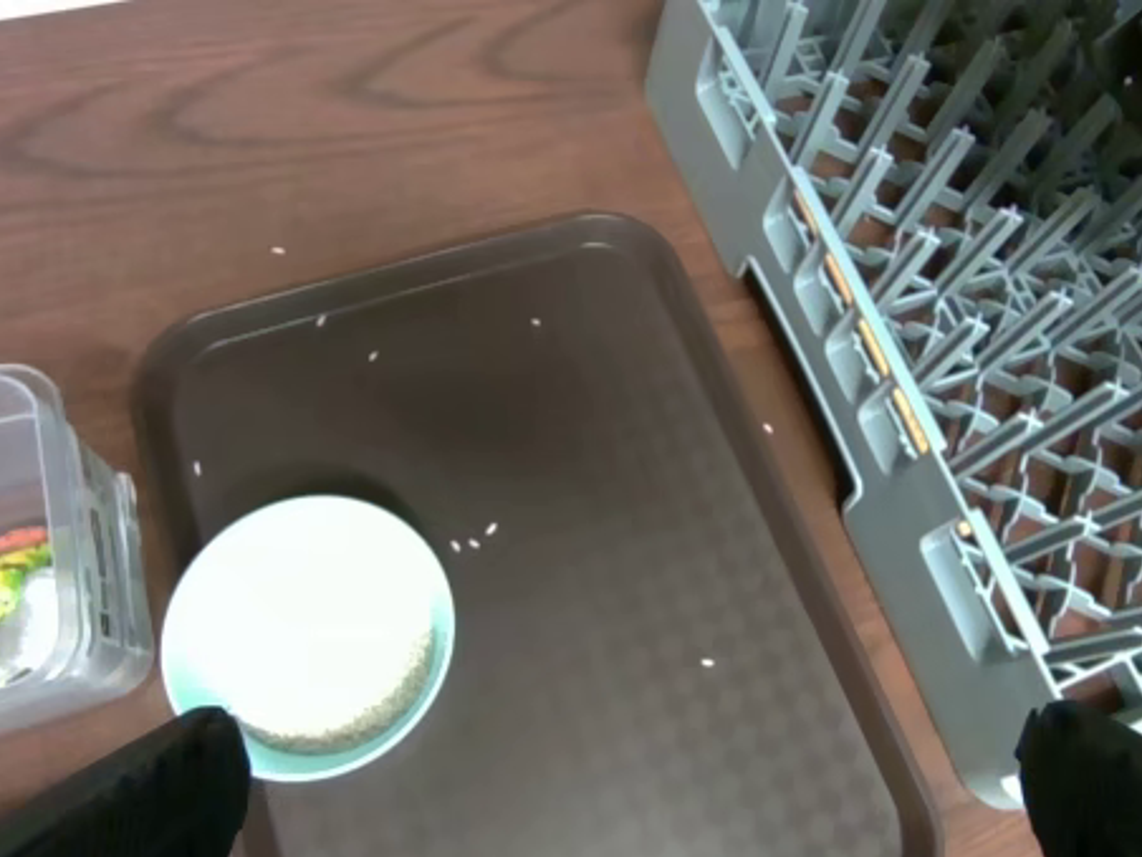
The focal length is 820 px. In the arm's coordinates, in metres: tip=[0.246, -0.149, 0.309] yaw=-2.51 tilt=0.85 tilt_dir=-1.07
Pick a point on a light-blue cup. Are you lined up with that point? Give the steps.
Light-blue cup: pixel (337, 519)
Going straight down, the gripper lands at: (530, 774)
Error right in the picture ≈ -0.094 m
Error up in the picture ≈ 0.106 m
Picture right, in the arm's axes = (cos(yaw), sin(yaw)) = (cos(-2.51), sin(-2.51)) = (-0.807, -0.590)
Picture up, in the arm's axes = (-sin(yaw), cos(yaw)) = (0.590, -0.807)
Move = error right · picture right + error up · picture up = -0.094 · (-0.807, -0.590) + 0.106 · (0.590, -0.807) = (0.138, -0.030) m
Goal = tip + move = (0.246, -0.149) + (0.138, -0.030) = (0.384, -0.179) m
Distance to move = √(0.138² + (-0.030)²) = 0.141 m
Lined up (within 0.02 m)? 0.141 ≥ 0.02, so no
